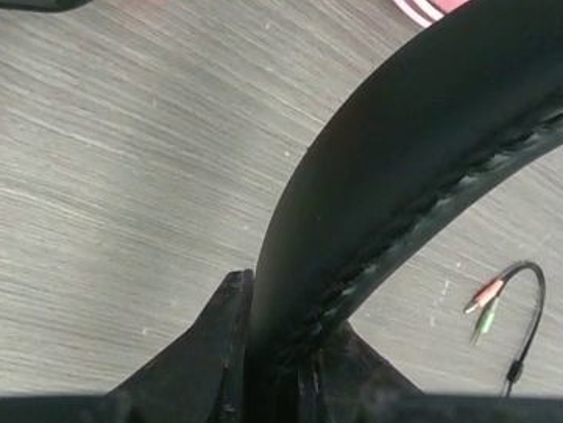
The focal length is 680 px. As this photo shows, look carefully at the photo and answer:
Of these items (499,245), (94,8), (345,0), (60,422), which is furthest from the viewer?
(499,245)

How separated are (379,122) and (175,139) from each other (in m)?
0.297

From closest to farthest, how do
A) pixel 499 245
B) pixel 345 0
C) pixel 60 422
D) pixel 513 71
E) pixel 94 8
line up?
pixel 60 422 < pixel 513 71 < pixel 94 8 < pixel 345 0 < pixel 499 245

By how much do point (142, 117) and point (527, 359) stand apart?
1.553 feet

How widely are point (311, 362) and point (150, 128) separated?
11.26 inches

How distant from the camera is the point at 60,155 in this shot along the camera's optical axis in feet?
1.099

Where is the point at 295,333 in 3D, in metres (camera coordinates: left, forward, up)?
(-0.002, 0.088, -0.016)

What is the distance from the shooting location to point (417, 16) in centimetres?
43.1

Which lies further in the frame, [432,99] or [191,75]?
[191,75]

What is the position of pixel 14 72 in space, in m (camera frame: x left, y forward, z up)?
(0.125, 0.314, 0.065)

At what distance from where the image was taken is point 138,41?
0.348 m

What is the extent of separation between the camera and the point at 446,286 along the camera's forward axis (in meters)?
0.551

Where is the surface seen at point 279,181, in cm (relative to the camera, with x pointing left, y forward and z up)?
(0.1, 42.4, 1.9)

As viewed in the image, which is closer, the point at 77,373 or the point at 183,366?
the point at 183,366

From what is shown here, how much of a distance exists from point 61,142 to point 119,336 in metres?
0.113

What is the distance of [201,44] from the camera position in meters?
0.371

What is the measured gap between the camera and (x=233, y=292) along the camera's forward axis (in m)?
0.134

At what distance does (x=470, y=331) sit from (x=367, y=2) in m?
0.301

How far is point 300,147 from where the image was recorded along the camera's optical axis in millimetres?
428

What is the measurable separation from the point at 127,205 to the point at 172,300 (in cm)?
6.6

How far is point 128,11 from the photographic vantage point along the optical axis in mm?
342

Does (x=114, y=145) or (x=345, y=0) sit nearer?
(x=114, y=145)

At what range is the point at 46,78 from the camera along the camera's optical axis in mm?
323
